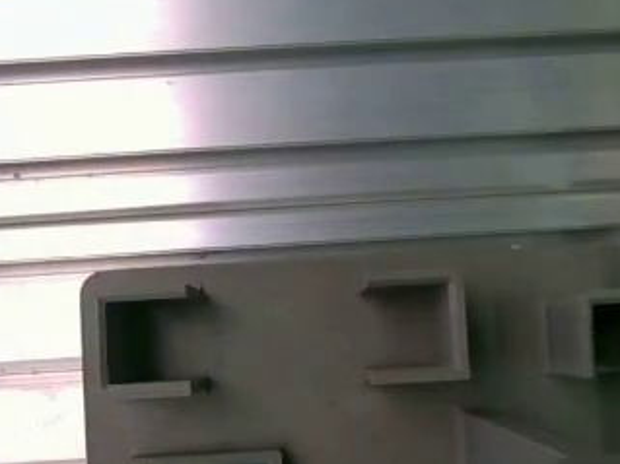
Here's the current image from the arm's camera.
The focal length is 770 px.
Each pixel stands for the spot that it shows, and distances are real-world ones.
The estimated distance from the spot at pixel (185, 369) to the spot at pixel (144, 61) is 0.124 metres.
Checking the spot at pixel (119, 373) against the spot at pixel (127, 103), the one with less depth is the spot at pixel (119, 373).
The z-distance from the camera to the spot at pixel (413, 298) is 0.297 metres.
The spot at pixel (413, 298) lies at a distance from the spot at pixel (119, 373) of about 0.113 metres.
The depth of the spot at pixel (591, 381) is 0.295 metres.
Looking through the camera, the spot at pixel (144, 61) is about 0.317 metres away.
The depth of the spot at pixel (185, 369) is 0.294 metres.
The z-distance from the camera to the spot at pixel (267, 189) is 0.311 metres.
